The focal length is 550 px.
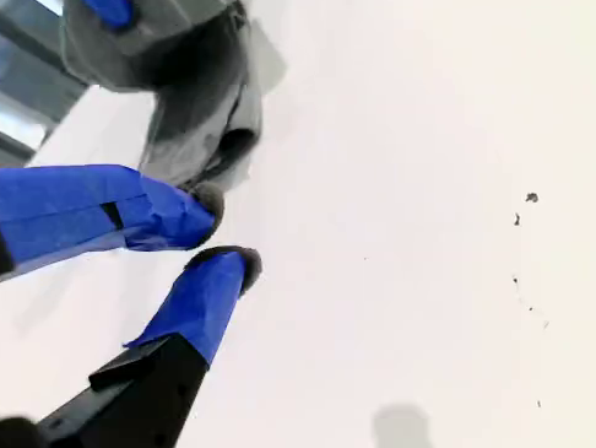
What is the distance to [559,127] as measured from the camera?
8.22 inches

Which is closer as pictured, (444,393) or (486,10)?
(444,393)

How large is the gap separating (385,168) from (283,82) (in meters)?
0.143

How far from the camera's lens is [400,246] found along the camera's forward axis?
231 mm

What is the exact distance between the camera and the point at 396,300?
0.219 meters

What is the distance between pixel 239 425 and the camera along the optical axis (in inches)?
9.51

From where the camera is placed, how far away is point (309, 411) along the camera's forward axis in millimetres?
221

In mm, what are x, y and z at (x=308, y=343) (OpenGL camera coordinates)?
(4, -50, -238)

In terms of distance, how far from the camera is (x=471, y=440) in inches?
6.89

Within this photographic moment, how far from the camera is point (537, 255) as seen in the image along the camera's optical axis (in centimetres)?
18.9

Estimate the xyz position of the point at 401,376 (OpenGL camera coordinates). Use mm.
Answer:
(37, -54, -201)

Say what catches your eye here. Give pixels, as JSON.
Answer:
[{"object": "towel", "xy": [178, 43]}]

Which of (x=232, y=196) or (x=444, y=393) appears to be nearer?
(x=444, y=393)

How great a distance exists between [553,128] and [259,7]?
32.8cm

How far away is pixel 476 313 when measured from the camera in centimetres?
19.4

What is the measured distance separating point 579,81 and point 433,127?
0.200 feet

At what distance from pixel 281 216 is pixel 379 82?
0.090 metres

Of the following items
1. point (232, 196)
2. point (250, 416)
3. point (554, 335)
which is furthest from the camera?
point (232, 196)
